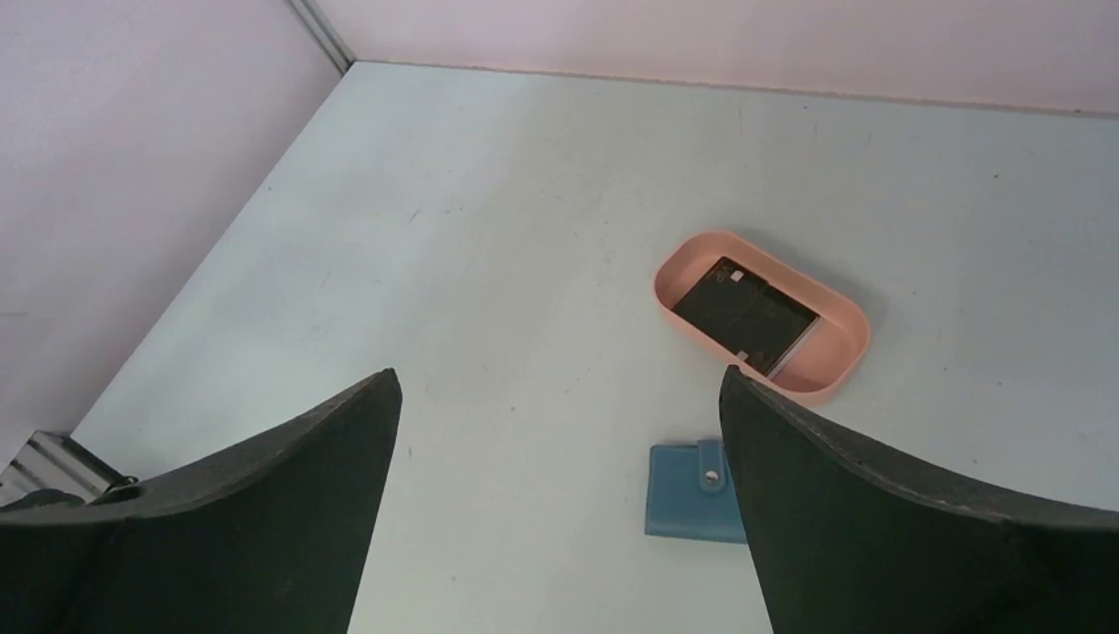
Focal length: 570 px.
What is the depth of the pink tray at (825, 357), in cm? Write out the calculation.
Actual size ≈ 19.0 cm
Edge pixels: (666, 261), (853, 368)
Size in pixels = √((853 - 666)² + (368 - 261)²) = 215 px
Depth = focal length · actual size / size in pixels = 570 · 19.0 / 215 = 50.4 cm
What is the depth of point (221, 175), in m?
0.88
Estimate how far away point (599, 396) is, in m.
0.54
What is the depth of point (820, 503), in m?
0.09
